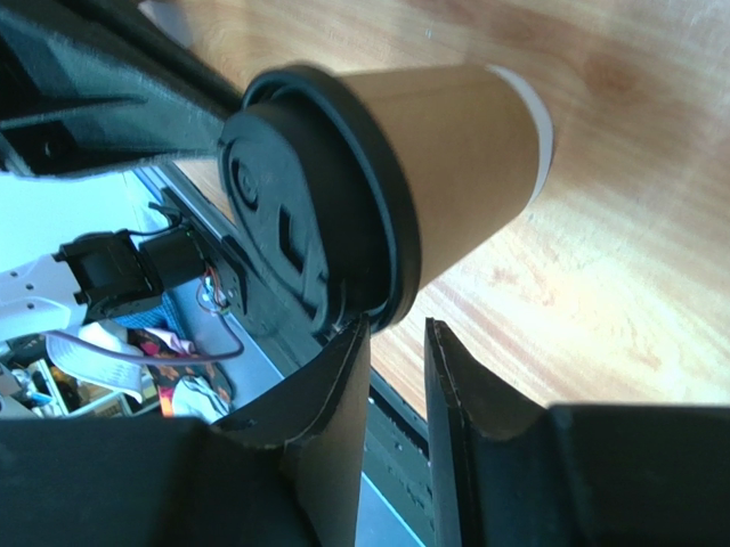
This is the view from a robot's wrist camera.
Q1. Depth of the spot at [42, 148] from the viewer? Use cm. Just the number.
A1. 18.2

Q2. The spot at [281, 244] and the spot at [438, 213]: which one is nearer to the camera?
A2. spot at [438, 213]

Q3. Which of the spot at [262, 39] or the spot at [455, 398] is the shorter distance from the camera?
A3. spot at [455, 398]

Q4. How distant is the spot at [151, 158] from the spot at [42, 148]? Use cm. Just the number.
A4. 3.7

